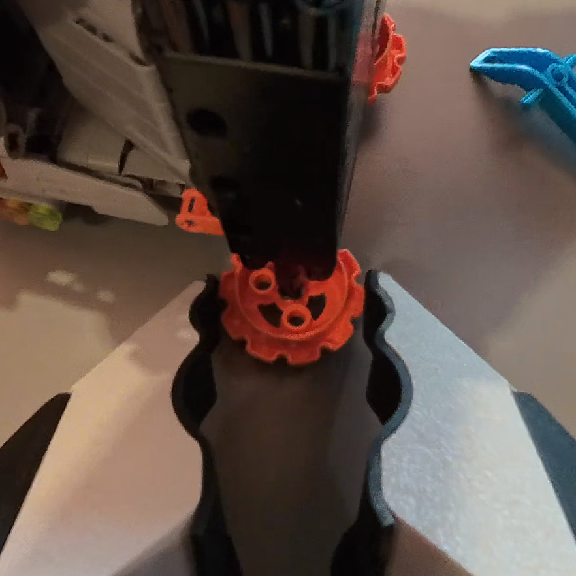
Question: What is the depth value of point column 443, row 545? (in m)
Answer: 0.064 m

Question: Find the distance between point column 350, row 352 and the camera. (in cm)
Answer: 15.4 cm

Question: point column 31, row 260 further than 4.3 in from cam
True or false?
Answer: true

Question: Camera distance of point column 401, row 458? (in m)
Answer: 0.077 m

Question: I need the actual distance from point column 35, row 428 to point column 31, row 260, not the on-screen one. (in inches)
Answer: 3.2 in

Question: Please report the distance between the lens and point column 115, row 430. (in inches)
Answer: 3.3 in

